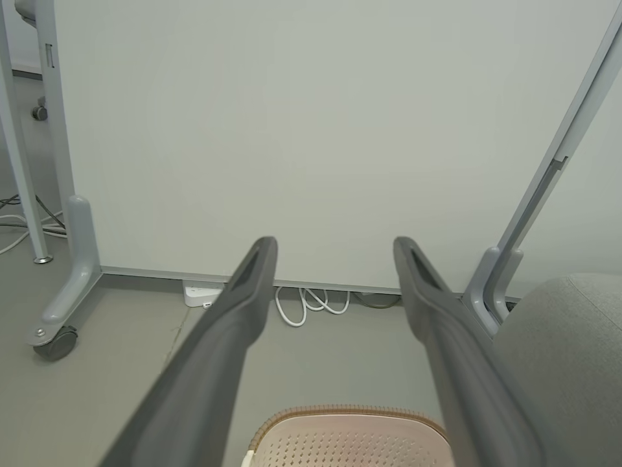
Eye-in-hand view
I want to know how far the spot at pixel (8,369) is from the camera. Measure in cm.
58.2
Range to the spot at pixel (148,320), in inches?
28.4
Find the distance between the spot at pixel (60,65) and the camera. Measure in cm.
52.4
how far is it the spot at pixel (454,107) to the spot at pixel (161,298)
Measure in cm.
77.0
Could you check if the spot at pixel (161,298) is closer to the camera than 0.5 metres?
No
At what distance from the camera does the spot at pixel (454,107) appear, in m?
0.588
